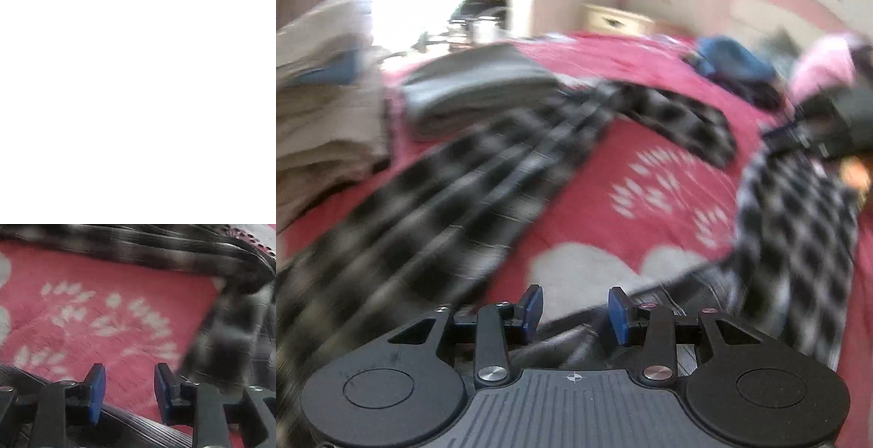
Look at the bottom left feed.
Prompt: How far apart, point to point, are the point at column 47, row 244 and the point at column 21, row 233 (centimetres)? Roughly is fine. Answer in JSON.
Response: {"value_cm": 4}

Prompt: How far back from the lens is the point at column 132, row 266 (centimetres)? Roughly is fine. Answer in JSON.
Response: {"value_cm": 34}

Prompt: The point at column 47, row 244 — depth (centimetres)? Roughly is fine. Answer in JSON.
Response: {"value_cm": 33}

